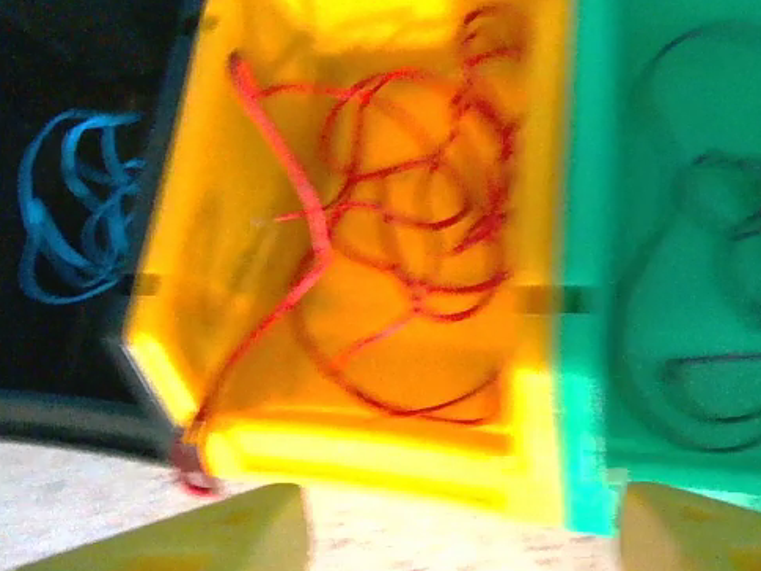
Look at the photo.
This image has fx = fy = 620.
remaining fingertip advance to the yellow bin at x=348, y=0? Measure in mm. Approximately 168 mm.
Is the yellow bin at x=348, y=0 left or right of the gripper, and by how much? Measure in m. About 0.039 m left, I think.
